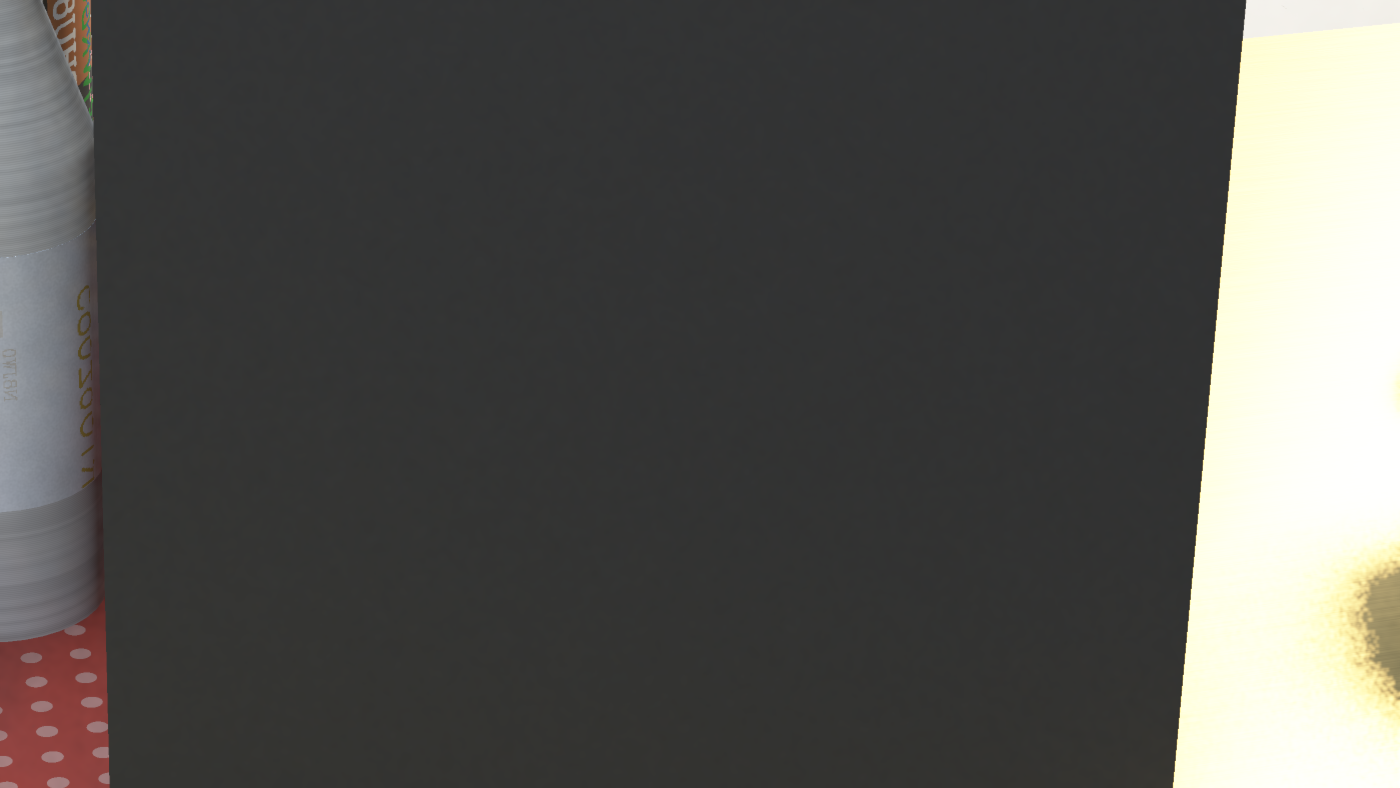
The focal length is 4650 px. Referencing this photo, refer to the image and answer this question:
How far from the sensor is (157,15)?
3.578 ft

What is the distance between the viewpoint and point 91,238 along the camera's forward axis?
48.86 inches

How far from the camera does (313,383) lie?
1134mm

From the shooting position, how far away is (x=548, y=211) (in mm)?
1116

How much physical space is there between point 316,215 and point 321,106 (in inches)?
1.11

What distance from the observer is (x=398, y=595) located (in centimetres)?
116.1

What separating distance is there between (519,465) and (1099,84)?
0.562 ft

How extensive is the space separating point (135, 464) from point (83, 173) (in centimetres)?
11.7

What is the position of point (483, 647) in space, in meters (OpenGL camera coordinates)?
(-0.054, -0.064, -1.168)

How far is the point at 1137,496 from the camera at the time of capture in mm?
1156

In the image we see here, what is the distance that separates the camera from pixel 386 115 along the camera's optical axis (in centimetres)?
110.4

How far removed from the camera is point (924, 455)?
114.9cm

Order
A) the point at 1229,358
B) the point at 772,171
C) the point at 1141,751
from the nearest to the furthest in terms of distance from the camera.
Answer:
the point at 772,171 < the point at 1141,751 < the point at 1229,358

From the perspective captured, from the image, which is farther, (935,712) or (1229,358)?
(1229,358)

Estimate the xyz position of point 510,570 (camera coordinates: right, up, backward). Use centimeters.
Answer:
(-4.7, -4.4, -115.9)

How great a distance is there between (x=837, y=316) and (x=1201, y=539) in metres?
0.26

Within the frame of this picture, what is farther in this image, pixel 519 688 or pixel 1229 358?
pixel 1229 358

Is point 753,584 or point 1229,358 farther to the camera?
point 1229,358

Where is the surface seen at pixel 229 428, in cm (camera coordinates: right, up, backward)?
(-11.5, -0.8, -113.9)

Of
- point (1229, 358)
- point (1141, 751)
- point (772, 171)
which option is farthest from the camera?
point (1229, 358)

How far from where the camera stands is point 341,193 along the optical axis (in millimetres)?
1112

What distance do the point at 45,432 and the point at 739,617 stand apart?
0.679ft

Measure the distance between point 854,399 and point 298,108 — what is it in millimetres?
155
